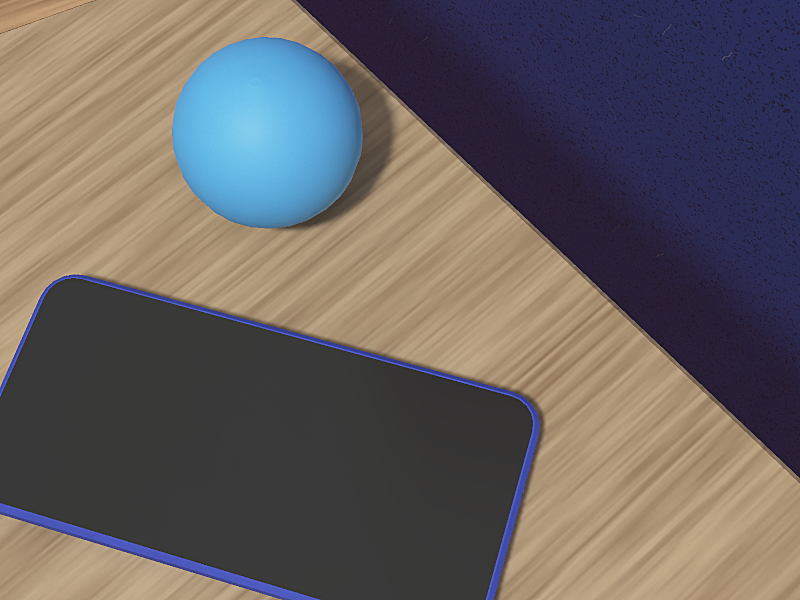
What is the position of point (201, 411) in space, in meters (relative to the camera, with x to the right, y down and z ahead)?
(-0.058, 0.032, 0.388)

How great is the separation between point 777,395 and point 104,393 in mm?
672

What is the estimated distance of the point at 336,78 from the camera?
389 mm

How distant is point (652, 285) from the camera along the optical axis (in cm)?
100.7

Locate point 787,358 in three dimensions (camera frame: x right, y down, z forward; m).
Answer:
(0.263, 0.040, 0.910)

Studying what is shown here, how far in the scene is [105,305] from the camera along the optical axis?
403mm

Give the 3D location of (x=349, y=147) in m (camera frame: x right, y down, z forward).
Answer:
(-0.015, -0.044, 0.389)

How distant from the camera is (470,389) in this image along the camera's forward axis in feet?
1.27

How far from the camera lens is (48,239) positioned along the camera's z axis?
0.42 m

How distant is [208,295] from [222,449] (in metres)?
0.05

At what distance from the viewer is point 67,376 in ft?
1.29

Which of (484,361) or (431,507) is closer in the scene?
(431,507)

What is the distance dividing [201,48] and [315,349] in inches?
4.71

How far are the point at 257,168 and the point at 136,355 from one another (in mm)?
68

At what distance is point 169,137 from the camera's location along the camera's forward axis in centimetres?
43.5

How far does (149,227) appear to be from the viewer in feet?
1.39

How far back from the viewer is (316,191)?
1.268 feet

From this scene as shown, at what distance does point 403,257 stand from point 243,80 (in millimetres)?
77

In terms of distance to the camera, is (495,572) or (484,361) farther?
(484,361)

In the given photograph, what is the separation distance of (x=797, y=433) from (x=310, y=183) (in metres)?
0.68
